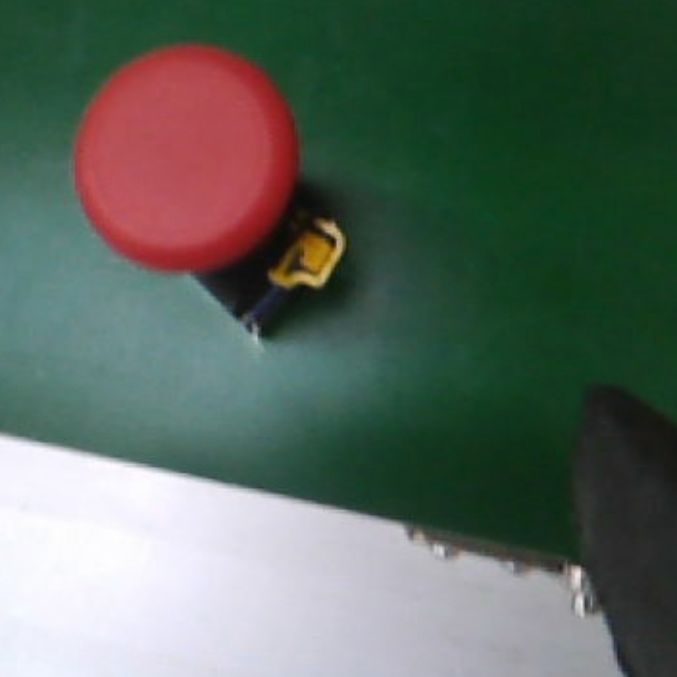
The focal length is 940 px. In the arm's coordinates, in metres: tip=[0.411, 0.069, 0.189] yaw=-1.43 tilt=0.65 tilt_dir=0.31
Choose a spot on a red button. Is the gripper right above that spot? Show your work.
Red button: at (187, 156)
Where the gripper would land: (337, 478)
Error right in the picture ≈ -0.018 m
Error up in the picture ≈ 0.052 m
Picture right, in the arm's axes = (cos(yaw), sin(yaw)) = (cos(-1.43), sin(-1.43)) = (0.140, -0.990)
Picture up, in the arm's axes = (-sin(yaw), cos(yaw)) = (0.990, 0.140)
Move = error right × picture right + error up × picture up = -0.018 × (0.140, -0.990) + 0.052 × (0.990, 0.140) = (0.049, 0.025) m
New position = tip + move = (0.411, 0.069) + (0.049, 0.025) = (0.460, 0.094) m
Distance to move = √(0.049² + 0.025²) = 0.055 m
Lined up (within 0.02 m)? 0.055 ≥ 0.02, so no
